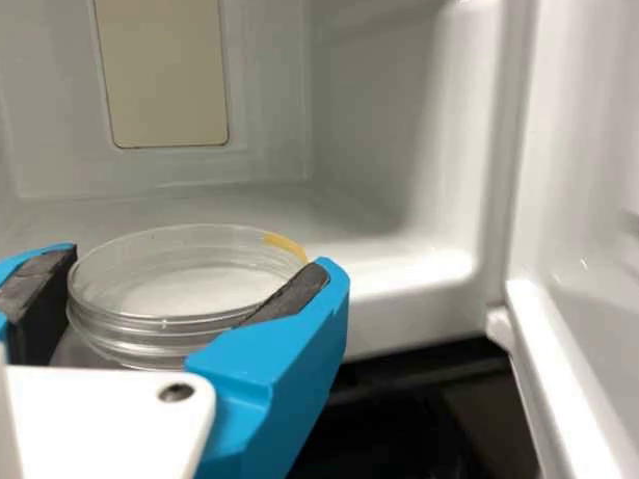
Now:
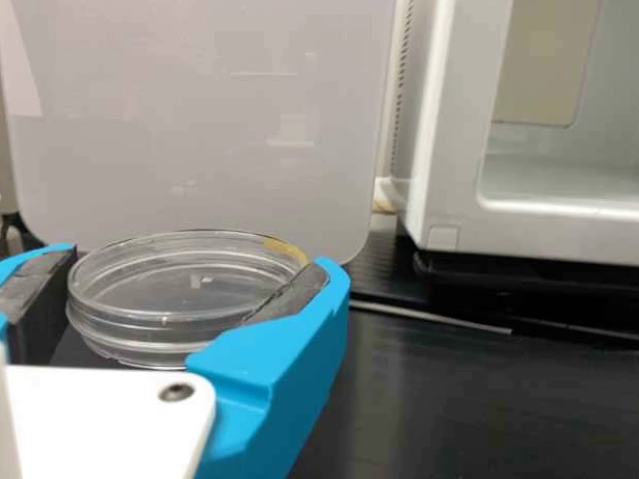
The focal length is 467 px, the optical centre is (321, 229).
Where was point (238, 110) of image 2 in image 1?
out of view
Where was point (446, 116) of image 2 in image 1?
out of view
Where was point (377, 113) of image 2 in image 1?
out of view
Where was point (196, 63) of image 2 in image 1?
out of view
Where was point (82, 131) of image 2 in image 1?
out of view
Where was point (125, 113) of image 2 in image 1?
out of view
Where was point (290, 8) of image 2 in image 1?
out of view
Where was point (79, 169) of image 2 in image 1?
out of view
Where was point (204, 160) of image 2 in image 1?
out of view
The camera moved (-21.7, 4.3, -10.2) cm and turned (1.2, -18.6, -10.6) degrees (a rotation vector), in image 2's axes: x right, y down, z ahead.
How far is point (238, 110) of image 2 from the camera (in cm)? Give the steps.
In image 1: out of view, so can't triangulate
Depth ≈ 32.3 cm
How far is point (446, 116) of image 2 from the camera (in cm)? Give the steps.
In image 1: out of view, so can't triangulate
Depth ≈ 28.3 cm
